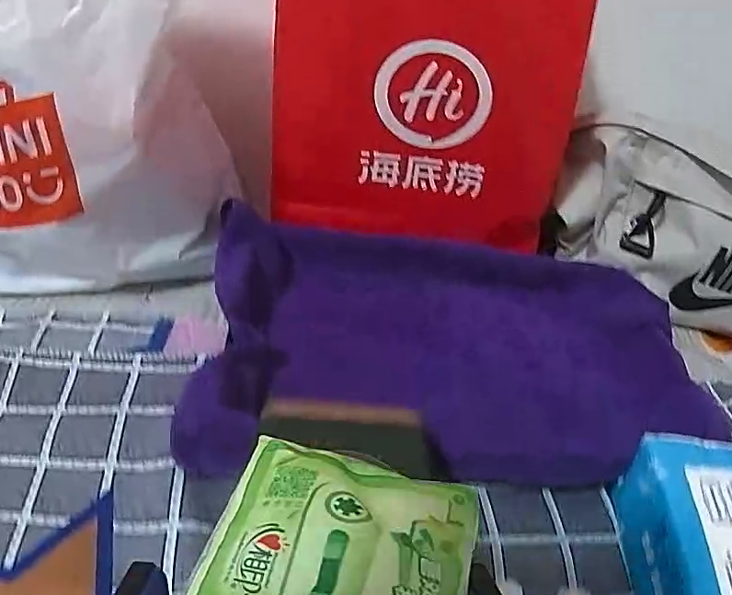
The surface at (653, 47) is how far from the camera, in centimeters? approx. 48.9 centimeters
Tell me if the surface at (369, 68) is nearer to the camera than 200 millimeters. no
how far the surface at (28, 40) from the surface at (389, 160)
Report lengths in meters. approx. 0.267 meters
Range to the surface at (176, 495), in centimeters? approx. 26.7 centimeters
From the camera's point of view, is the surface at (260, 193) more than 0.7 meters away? no
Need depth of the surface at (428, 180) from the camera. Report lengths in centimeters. approx. 43.6 centimeters
